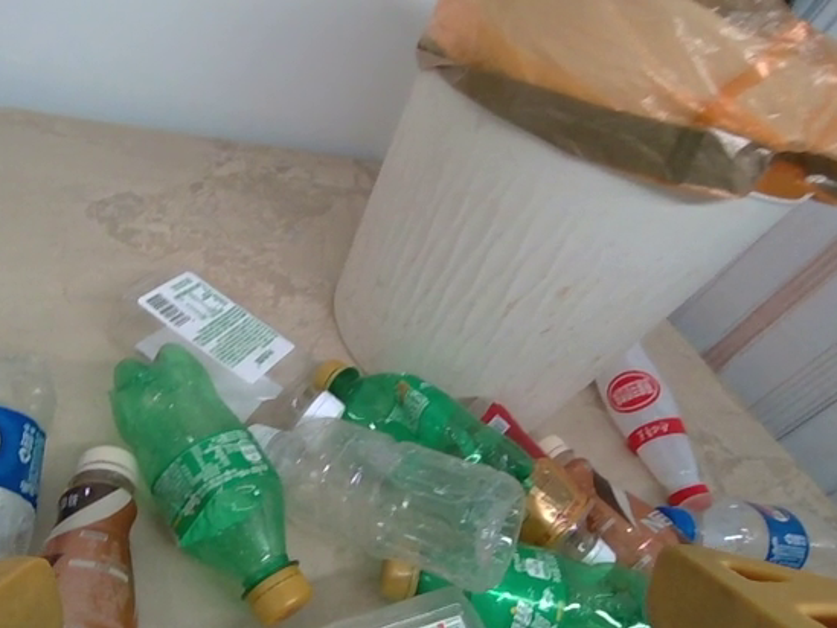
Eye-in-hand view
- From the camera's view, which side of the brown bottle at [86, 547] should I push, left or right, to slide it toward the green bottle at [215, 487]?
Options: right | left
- left
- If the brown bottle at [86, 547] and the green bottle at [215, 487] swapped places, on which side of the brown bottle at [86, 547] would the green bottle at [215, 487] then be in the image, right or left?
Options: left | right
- left
